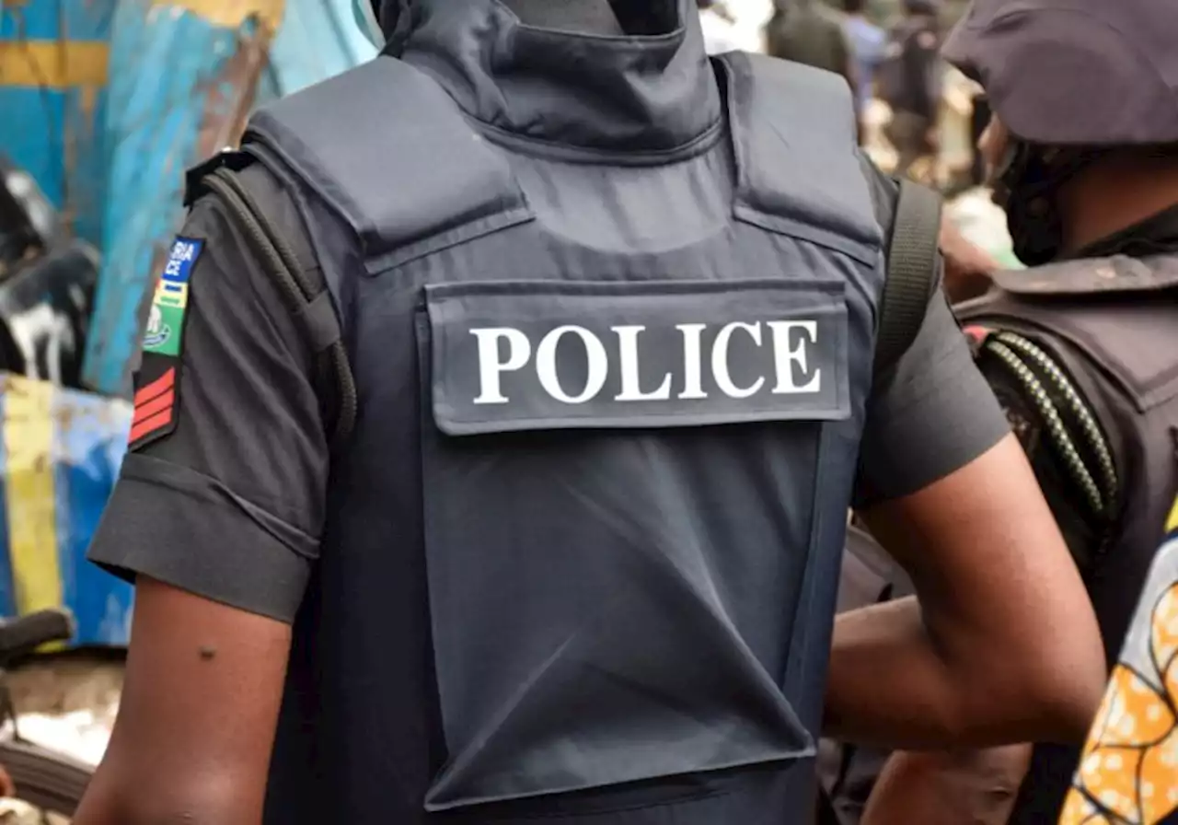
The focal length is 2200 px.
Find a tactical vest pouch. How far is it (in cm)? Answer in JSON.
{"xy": [619, 525], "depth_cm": 131.8}
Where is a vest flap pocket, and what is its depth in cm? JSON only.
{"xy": [638, 353], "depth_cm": 131.3}
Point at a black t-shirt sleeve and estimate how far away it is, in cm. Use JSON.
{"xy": [227, 440], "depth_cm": 123.4}
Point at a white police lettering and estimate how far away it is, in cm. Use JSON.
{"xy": [628, 362], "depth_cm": 131.2}
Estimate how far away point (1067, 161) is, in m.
1.783
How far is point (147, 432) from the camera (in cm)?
124.9
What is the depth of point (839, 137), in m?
1.415
